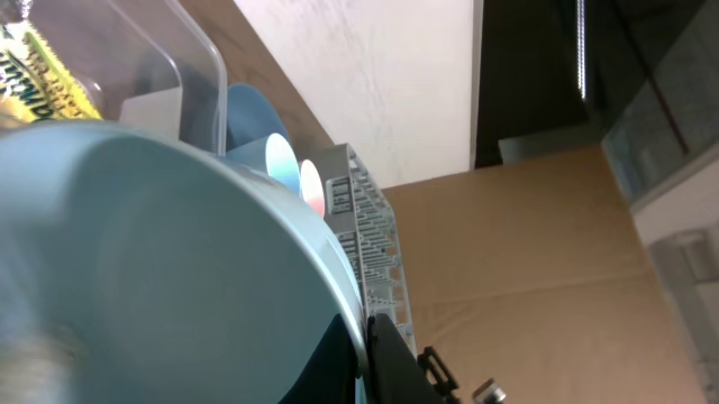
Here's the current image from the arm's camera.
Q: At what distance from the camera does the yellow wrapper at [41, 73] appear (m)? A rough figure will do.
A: ~0.18 meters
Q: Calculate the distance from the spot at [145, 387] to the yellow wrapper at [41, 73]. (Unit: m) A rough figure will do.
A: ~0.16 meters
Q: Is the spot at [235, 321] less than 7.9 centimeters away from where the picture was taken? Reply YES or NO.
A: NO
